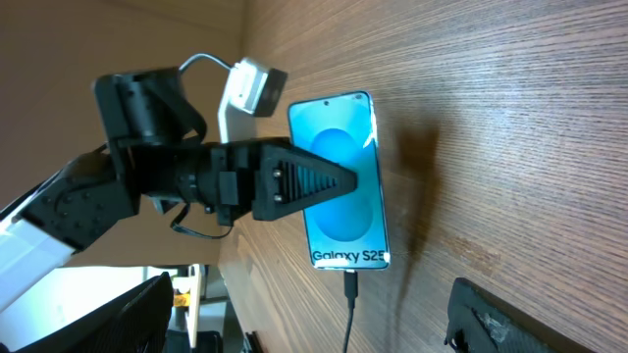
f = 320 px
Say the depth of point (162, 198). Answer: 0.296 m or so.
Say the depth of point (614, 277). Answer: 0.146 m or so.
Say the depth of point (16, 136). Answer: 0.688 m or so.
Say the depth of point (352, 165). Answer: 0.245 m or so.
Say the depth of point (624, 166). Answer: 0.146 m or so.
